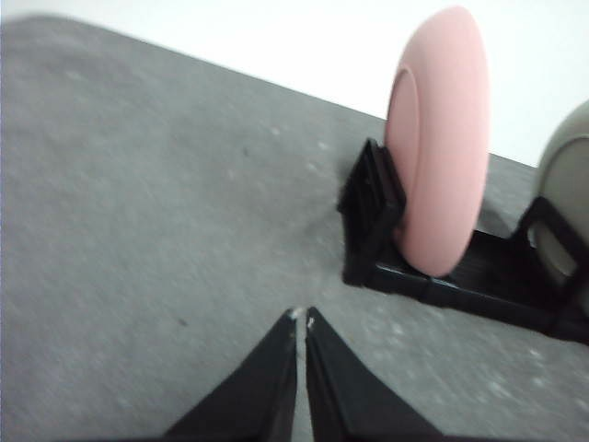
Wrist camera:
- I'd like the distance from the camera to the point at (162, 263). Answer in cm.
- 28.4 centimeters.
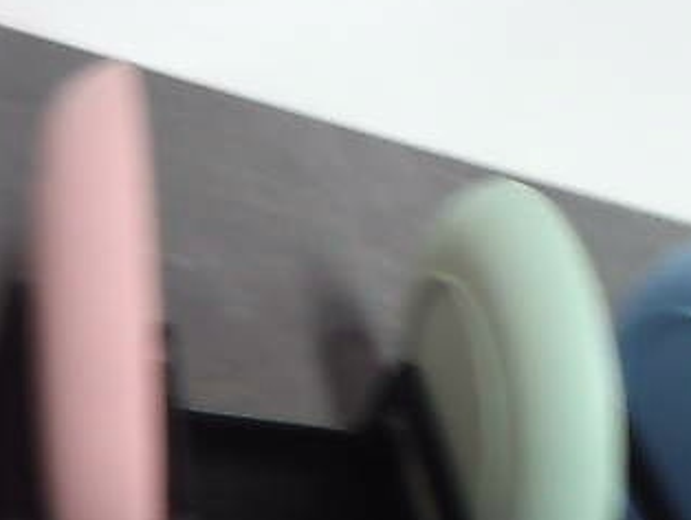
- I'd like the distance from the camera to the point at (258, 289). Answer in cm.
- 60.0 centimeters.
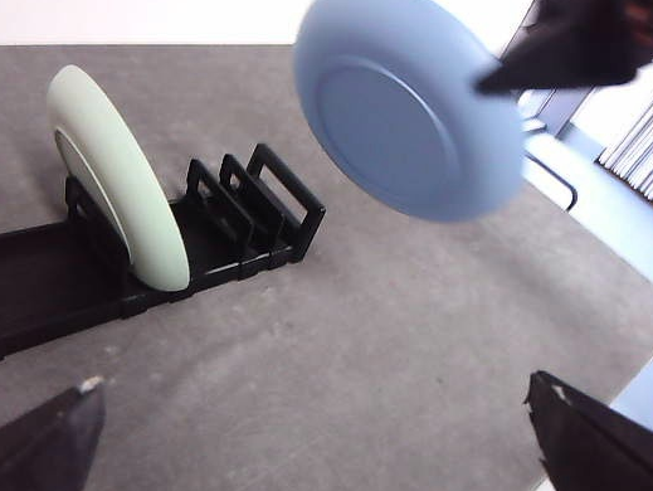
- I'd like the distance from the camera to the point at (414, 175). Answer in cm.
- 42.1 centimeters.
